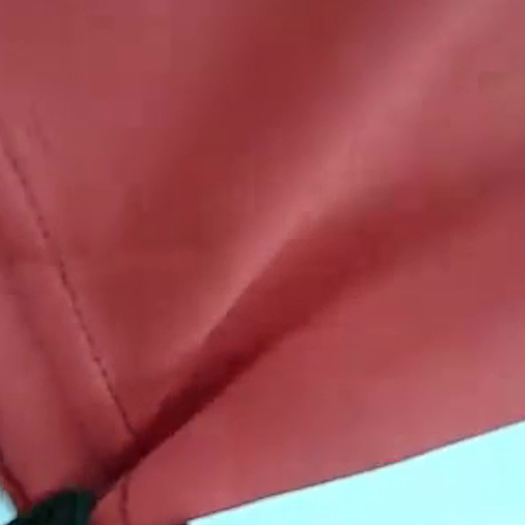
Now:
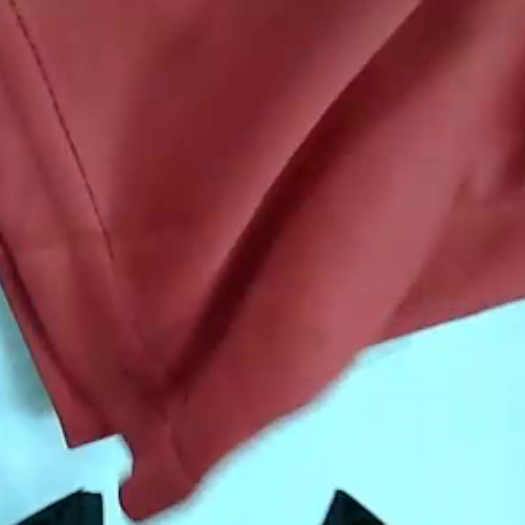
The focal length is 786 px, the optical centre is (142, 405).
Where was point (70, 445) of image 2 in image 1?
out of view
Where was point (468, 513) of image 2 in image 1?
out of view
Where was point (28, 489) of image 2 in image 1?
out of view
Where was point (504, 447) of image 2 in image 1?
out of view
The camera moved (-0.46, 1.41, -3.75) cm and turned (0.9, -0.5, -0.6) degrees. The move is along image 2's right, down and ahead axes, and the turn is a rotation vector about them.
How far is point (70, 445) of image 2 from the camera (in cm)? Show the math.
Match in image 1: out of view, so can't triangulate
Estimated depth ~ 18.3 cm
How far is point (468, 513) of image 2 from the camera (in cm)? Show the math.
Match in image 1: out of view, so can't triangulate
Estimated depth ~ 21.9 cm
